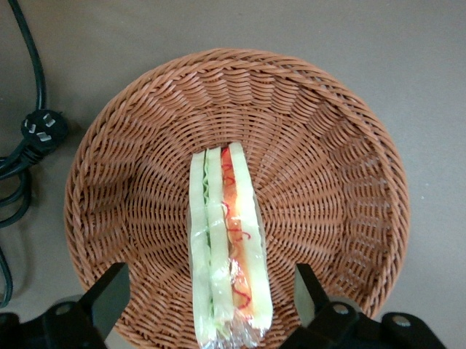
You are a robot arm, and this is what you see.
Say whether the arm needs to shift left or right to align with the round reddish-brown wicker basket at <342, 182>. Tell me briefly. For the round reddish-brown wicker basket at <342, 182>, it's right.
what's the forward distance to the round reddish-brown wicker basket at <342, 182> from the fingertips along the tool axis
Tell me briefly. About 11.4 cm.
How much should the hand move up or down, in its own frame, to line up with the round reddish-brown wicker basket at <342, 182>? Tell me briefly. Go 3.0 cm up.
